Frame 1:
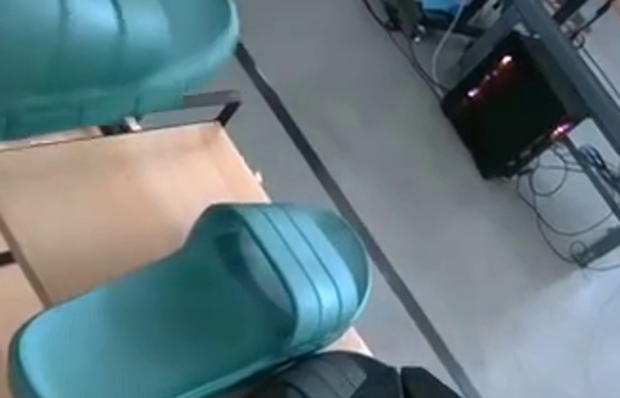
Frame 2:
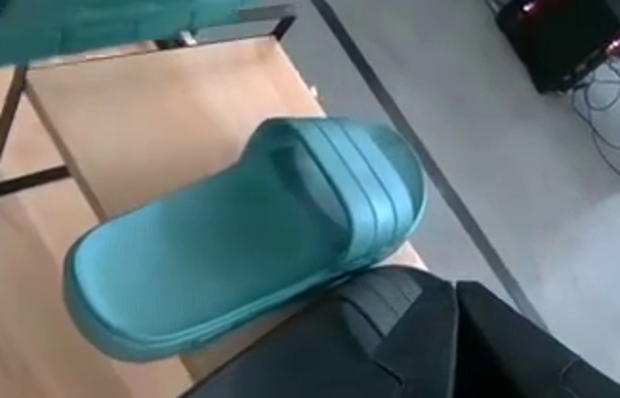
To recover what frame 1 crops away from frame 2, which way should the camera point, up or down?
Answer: down
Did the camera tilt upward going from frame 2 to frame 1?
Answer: yes
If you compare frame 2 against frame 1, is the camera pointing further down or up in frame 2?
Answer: down
